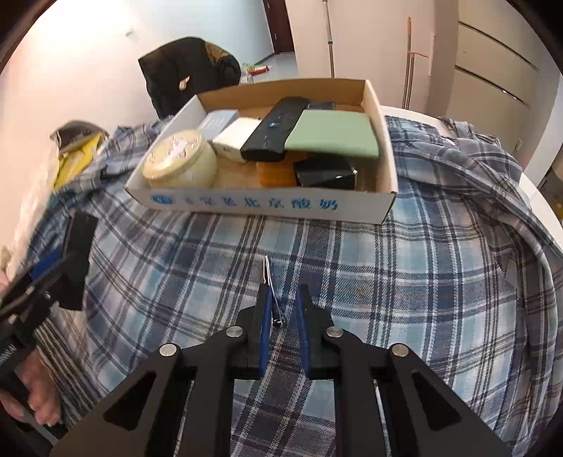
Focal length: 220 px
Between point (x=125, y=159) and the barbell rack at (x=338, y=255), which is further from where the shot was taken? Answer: I can't find the barbell rack in this picture.
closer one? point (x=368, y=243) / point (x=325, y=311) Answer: Point (x=325, y=311), it seems.
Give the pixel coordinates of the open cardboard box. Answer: (x=264, y=204)
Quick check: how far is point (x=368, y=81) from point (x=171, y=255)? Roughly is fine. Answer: Looks like 28 centimetres.
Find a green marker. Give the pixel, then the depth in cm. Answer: The camera can't see the green marker from here.
